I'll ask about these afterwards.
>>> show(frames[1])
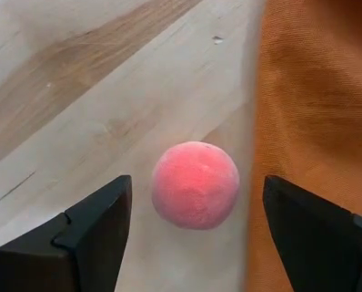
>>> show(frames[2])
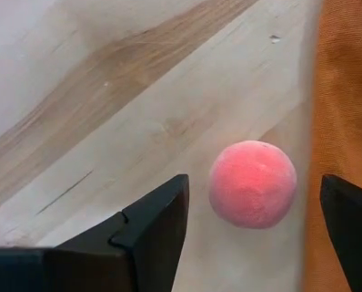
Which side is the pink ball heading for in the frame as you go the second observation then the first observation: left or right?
Left.
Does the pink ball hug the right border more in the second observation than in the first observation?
Yes.
